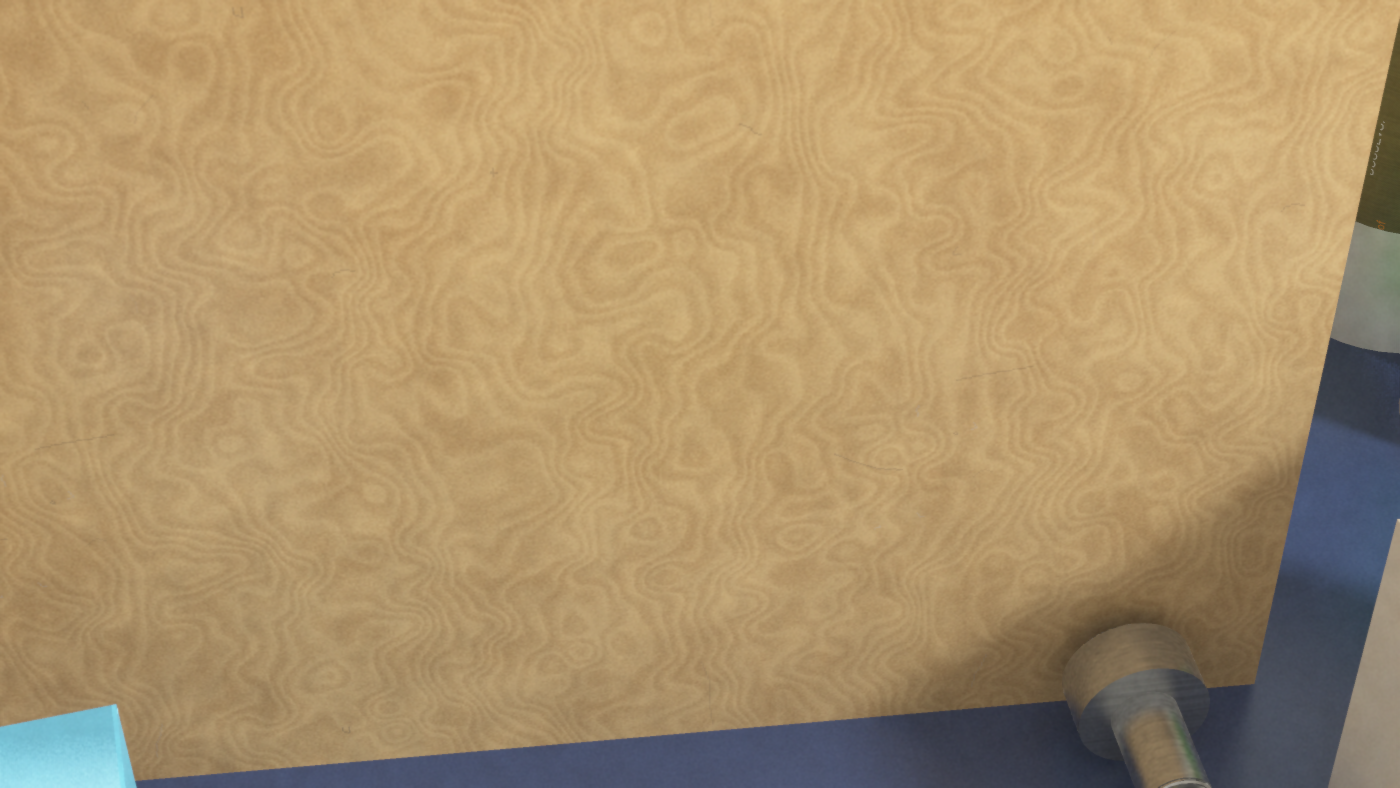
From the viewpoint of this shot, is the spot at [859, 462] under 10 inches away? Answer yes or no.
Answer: no
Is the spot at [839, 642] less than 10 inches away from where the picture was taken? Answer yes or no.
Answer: no
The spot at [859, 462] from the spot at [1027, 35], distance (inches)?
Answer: 4.2
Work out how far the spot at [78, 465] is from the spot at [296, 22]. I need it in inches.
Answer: 4.5
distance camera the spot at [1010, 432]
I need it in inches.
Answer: 19.4
